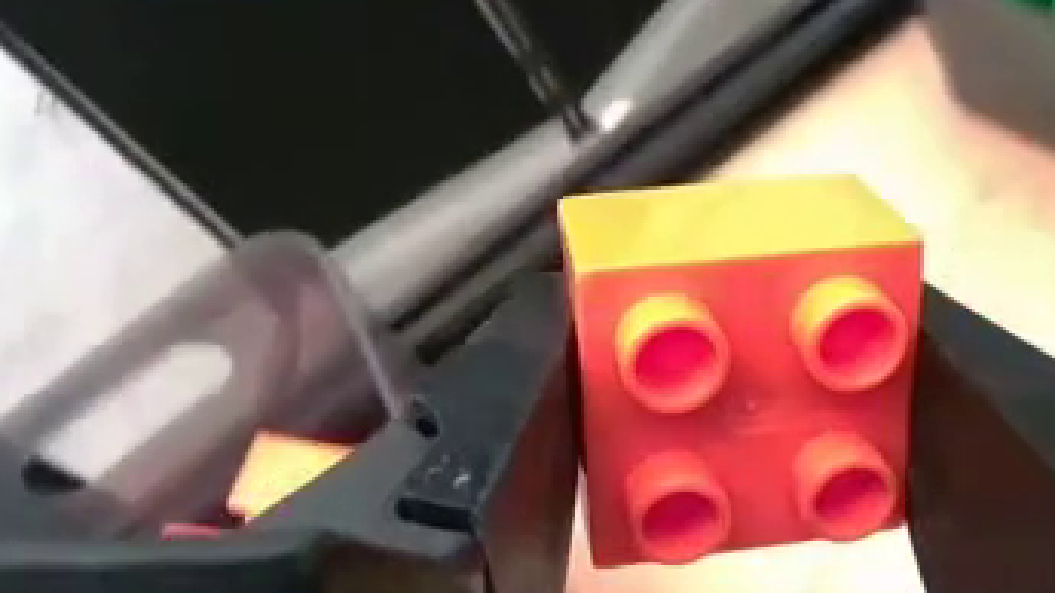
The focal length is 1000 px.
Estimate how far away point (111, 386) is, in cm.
23.8
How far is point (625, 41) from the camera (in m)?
1.595
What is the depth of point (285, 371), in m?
0.254
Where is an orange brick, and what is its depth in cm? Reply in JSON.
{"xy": [741, 377], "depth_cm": 9.3}
